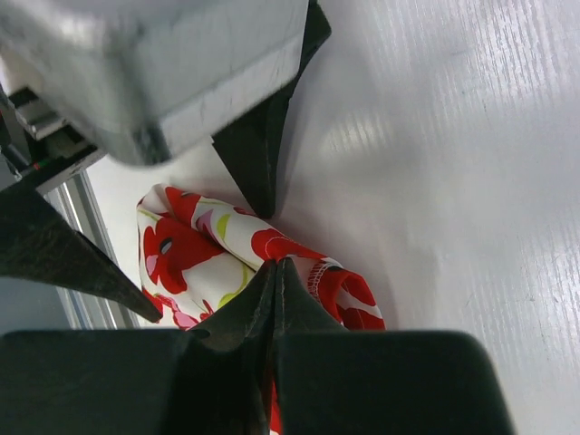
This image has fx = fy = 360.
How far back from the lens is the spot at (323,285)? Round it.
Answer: Maybe 15 centimeters.
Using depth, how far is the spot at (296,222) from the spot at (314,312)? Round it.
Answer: About 13 centimeters, straight-line.
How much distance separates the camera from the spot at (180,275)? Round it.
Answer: Depth: 19 centimeters.
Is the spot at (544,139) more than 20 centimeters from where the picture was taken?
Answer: nope
